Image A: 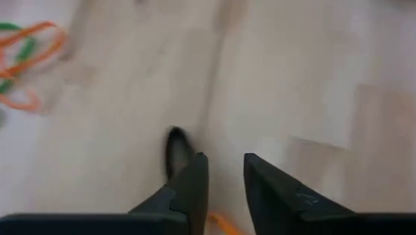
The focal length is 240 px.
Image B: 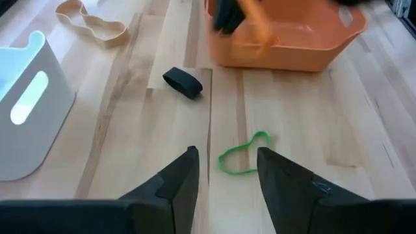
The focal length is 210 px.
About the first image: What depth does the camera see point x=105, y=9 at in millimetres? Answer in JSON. {"value_mm": 186}
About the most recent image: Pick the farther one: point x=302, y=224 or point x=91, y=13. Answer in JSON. {"value": "point x=91, y=13"}
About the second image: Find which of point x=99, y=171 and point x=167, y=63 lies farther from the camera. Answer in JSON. {"value": "point x=167, y=63"}
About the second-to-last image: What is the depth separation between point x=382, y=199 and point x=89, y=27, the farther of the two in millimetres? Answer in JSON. {"value_mm": 30}
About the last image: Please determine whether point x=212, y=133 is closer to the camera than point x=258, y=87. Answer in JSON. {"value": true}
